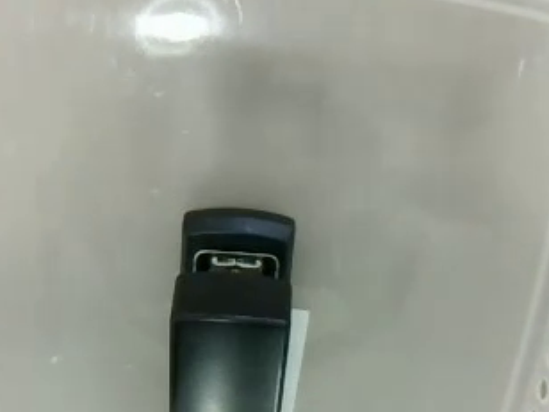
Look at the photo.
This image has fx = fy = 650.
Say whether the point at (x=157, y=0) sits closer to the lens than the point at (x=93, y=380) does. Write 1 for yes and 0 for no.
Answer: 1
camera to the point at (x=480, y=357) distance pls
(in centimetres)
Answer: ~20.4 cm
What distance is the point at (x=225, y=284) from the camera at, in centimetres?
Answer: ~15.0 cm
